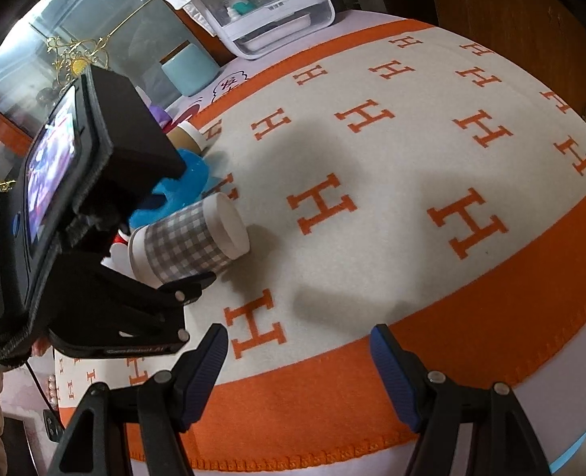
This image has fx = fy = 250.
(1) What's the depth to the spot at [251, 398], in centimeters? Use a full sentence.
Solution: The camera sees the spot at [251, 398] at a depth of 14.7 centimeters.
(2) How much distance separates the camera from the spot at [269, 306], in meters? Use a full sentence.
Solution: The range from the camera to the spot at [269, 306] is 0.175 meters.
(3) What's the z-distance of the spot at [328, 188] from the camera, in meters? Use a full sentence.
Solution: The depth of the spot at [328, 188] is 0.198 meters.
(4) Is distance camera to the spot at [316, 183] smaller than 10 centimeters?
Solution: No.
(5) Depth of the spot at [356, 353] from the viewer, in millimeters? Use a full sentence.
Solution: The depth of the spot at [356, 353] is 135 millimeters.
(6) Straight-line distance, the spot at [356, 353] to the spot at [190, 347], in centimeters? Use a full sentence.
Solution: The spot at [190, 347] lies at a distance from the spot at [356, 353] of about 14.4 centimeters.
